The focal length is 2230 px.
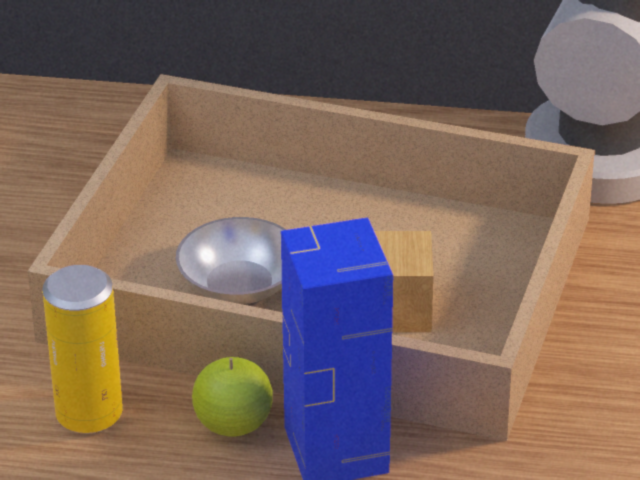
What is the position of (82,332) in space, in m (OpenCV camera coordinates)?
(-0.179, 0.070, 1.683)

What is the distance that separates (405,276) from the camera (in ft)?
5.928

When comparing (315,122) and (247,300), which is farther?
(315,122)

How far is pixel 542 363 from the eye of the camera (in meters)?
1.816

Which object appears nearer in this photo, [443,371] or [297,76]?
[443,371]

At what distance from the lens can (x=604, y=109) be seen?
1933 mm

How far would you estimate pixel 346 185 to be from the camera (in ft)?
6.579

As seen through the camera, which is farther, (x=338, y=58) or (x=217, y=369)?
(x=338, y=58)

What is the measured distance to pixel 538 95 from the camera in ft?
7.781

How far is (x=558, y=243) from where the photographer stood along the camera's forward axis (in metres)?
1.819

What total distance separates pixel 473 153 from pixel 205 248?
0.250 meters

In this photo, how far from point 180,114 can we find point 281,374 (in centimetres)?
34.8

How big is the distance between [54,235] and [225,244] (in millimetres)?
161

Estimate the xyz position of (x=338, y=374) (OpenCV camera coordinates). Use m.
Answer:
(0.014, 0.099, 1.639)

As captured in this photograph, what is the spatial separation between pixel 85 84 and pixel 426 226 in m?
0.394

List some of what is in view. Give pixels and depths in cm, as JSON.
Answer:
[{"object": "can", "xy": [83, 348], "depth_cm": 169.3}]

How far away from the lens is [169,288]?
189.0 cm

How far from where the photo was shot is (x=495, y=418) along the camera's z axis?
5.684 feet
